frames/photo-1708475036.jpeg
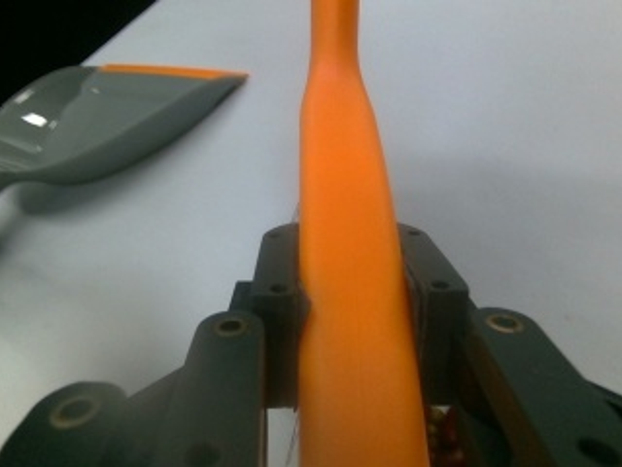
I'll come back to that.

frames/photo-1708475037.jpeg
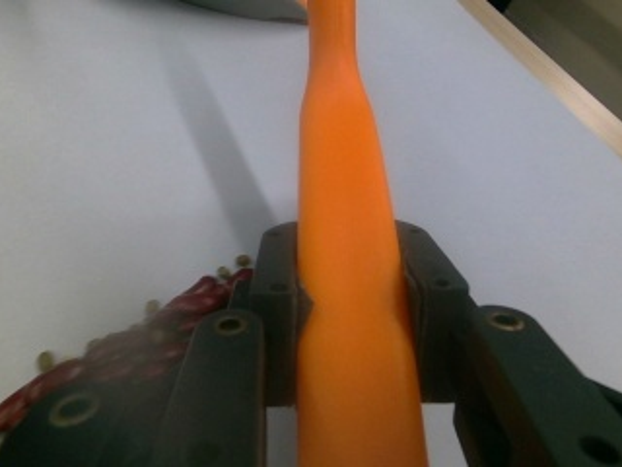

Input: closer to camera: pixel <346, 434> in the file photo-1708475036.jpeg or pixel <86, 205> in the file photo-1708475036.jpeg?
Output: pixel <346, 434> in the file photo-1708475036.jpeg
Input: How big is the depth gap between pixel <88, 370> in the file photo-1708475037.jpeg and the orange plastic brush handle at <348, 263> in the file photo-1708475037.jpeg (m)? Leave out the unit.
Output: 0.031
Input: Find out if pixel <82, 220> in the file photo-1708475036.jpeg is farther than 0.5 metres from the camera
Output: No.
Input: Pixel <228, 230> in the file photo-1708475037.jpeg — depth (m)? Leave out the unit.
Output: 0.166
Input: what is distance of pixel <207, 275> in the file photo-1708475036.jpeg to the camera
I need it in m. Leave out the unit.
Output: 0.195
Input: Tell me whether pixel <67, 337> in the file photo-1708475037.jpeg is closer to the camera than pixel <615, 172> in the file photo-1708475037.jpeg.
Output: Yes.
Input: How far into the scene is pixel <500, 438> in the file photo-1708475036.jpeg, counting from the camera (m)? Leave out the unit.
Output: 0.061
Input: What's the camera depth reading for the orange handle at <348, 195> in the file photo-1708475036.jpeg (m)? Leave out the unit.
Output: 0.085
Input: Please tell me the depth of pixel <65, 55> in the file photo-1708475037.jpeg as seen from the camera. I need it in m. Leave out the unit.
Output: 0.203
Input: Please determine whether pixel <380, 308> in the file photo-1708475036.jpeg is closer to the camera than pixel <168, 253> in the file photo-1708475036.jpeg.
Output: Yes.
